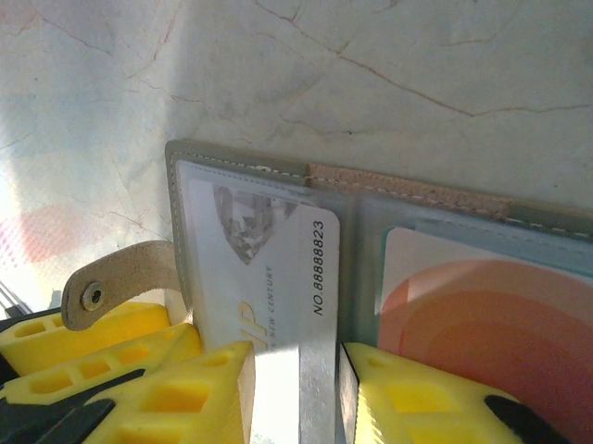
Of the two, the white card seen at (269, 268) and the reddish-pink card seen at (482, 324), the one nearest the camera is the reddish-pink card.
Seen from the camera, point (284, 412) lies at a depth of 0.121 metres.
The table seen at (417, 65) appears at a camera distance of 0.068 metres.
Measured from the camera, the card holder seen at (408, 188) is 0.076 metres away.
The camera sees point (170, 55) at a depth of 0.112 metres.
In this image, the depth of point (346, 310) is roughly 0.096 metres.
